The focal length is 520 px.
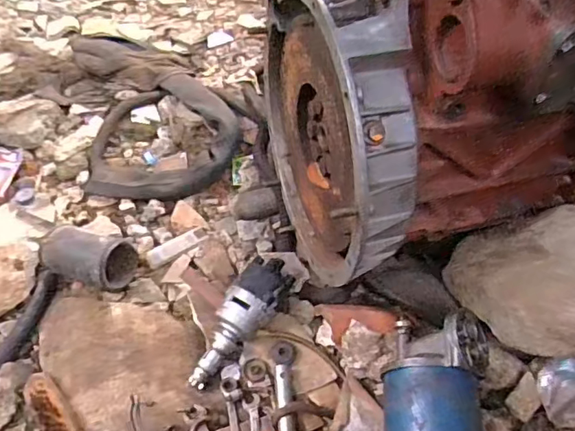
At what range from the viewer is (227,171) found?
94.6 cm

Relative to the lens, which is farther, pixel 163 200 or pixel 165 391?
pixel 163 200

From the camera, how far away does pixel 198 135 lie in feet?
3.19

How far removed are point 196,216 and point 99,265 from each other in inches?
7.38

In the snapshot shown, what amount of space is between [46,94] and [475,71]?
0.88 m

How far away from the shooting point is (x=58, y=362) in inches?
27.85

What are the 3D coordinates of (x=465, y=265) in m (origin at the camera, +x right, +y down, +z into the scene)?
(0.219, 0.061, 0.622)

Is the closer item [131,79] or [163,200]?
[163,200]

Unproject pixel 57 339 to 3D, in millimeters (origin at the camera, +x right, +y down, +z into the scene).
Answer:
(-316, 171, 731)

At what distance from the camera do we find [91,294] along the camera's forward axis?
779mm

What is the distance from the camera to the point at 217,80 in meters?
1.09

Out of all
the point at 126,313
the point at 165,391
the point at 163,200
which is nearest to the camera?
the point at 165,391

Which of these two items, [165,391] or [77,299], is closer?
[165,391]

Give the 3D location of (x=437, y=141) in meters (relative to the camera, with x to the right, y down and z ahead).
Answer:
(0.150, -0.074, 0.507)

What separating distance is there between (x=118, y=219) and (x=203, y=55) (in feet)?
1.51

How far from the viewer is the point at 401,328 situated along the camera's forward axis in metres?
0.66

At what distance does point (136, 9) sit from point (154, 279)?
79.7cm

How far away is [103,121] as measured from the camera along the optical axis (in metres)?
1.01

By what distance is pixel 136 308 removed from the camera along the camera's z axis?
29.56 inches

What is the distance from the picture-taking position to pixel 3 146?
962 mm

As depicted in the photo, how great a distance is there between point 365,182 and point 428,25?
0.513 ft

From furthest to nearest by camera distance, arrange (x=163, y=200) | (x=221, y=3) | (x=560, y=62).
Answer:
1. (x=221, y=3)
2. (x=163, y=200)
3. (x=560, y=62)

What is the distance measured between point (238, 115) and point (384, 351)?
1.784 feet
